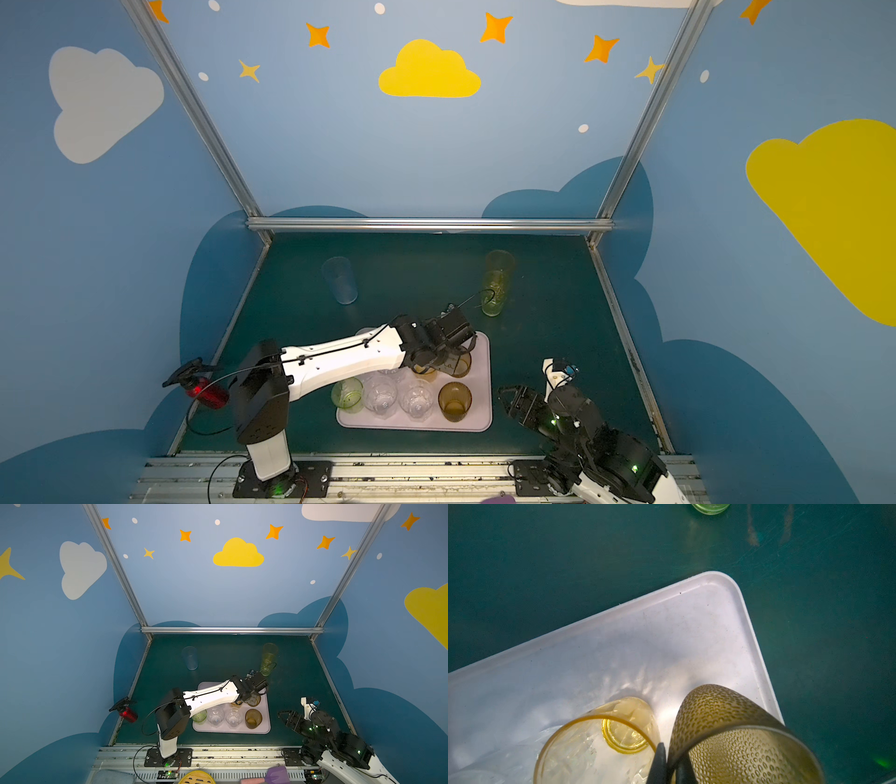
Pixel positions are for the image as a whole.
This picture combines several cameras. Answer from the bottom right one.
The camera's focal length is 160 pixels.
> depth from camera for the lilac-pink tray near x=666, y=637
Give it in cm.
18.6
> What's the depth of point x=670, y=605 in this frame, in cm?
18.4
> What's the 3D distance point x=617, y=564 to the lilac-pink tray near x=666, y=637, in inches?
3.9
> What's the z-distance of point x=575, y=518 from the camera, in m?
0.183
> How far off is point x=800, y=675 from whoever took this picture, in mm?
194
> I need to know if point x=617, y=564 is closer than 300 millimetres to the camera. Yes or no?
Yes.
